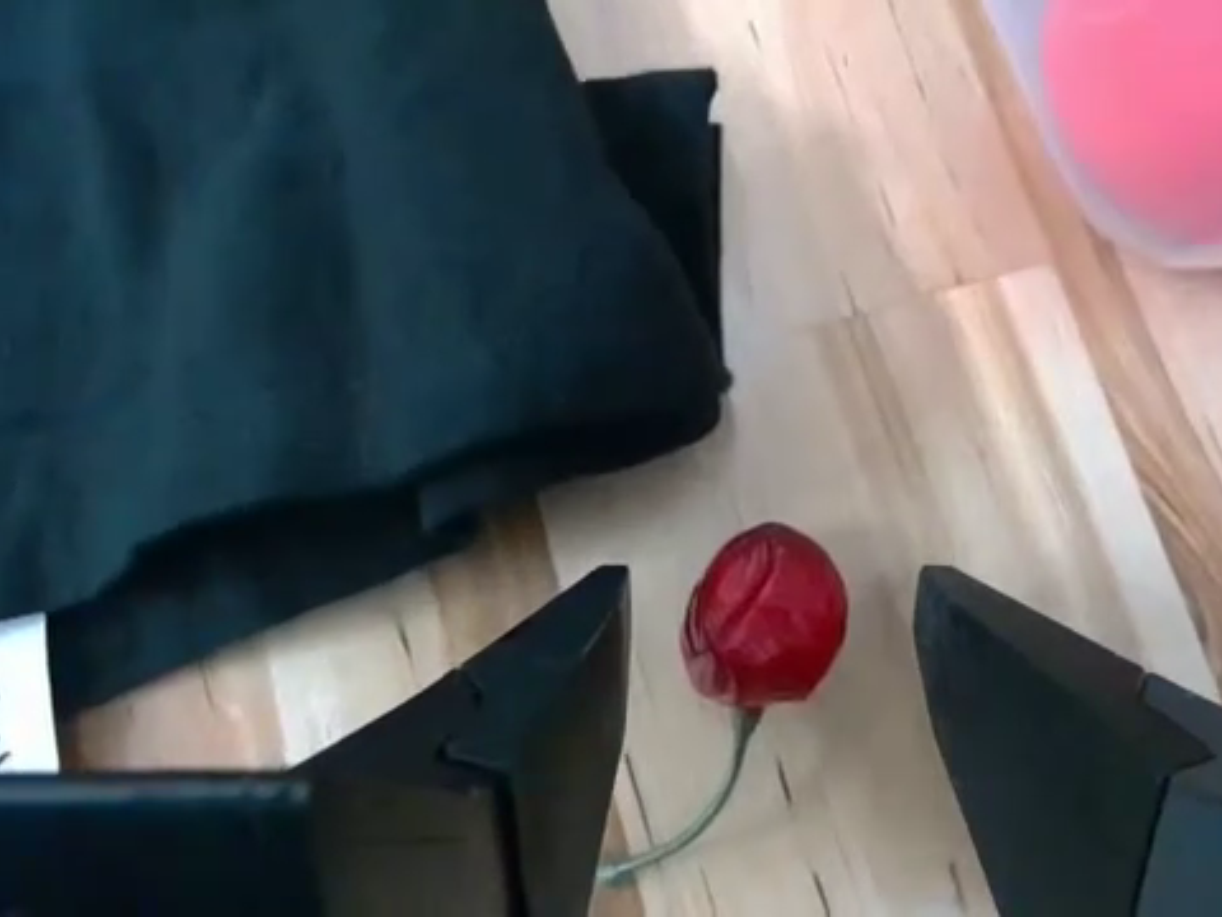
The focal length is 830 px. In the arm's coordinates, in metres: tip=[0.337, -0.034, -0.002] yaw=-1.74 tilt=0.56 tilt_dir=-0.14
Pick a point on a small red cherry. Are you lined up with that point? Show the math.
Small red cherry: pixel (762, 615)
Going straight down, the gripper lands at: (789, 610)
Gap right in the picture ≈ -0.004 m
Gap up in the picture ≈ -0.002 m
Picture right, in the arm's axes = (cos(yaw), sin(yaw)) = (cos(-1.74), sin(-1.74)) = (-0.168, -0.986)
Picture up, in the arm's axes = (-sin(yaw), cos(yaw)) = (0.986, -0.168)
Move = gap right · picture right + gap up · picture up = -0.004 · (-0.168, -0.986) + (-0.002) · (0.986, -0.168) = (-0.001, 0.004) m
New position = tip + move = (0.337, -0.034) + (-0.001, 0.004) = (0.336, -0.030) m
Distance to move = √((-0.001)² + 0.004²) = 0.004 m
Lined up (within 0.02 m)? 0.004 < 0.02, so yes
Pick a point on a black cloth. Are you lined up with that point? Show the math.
Black cloth: pixel (227, 281)
Going straight down, the gripper lands at: (789, 610)
Gap right in the picture ≈ -0.075 m
Gap up in the picture ≈ 0.044 m
Picture right, in the arm's axes = (cos(yaw), sin(yaw)) = (cos(-1.74), sin(-1.74)) = (-0.168, -0.986)
Picture up, in the arm's axes = (-sin(yaw), cos(yaw)) = (0.986, -0.168)
Move = gap right · picture right + gap up · picture up = -0.075 · (-0.168, -0.986) + 0.044 · (0.986, -0.168) = (0.056, 0.067) m
New position = tip + move = (0.337, -0.034) + (0.056, 0.067) = (0.393, 0.033) m
Distance to move = √(0.056² + 0.067²) = 0.087 m
Lined up (within 0.02 m)? 0.087 ≥ 0.02, so no
